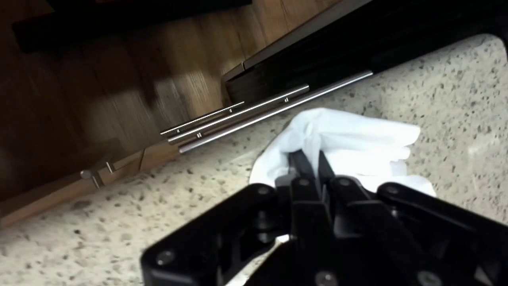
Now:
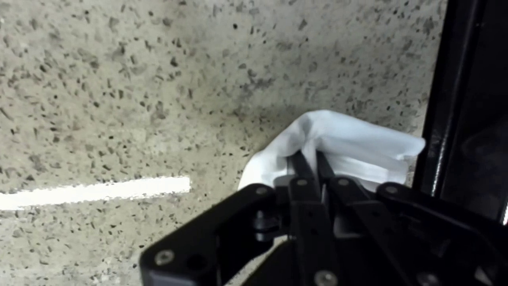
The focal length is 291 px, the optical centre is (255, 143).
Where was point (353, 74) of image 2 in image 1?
[486, 183]
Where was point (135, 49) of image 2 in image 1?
hidden
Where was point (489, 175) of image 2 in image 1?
out of view
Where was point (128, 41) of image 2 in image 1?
hidden
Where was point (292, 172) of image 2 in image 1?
moved
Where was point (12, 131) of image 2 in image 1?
out of view
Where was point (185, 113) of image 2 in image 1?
hidden
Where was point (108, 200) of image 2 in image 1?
out of view
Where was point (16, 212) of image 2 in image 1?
out of view
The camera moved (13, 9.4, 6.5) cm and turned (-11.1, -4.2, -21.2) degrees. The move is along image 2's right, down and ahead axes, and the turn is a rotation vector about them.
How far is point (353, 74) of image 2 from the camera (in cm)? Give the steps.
Match in image 1: (486, 183)
Lens distortion: small
Without the rotation = (486, 183) rotated by (11.1, 4.2, 21.2) degrees = (492, 215)
Disparity in y = 215 - 74 = 141 px
Pixels from centre = 215 - 143 = 72 px
Depth = (focal length * move down - pixels from centre * move ahead) / disparity = (291 * 9.4 - 72 * 6.5) / 141 = (2735.4 - 468) / 141 = 2267.4 / 141 = 16.1 cm
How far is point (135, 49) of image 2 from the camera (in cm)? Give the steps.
Match in image 1: hidden, so can't triangulate
Depth by eye: about 13.7 cm
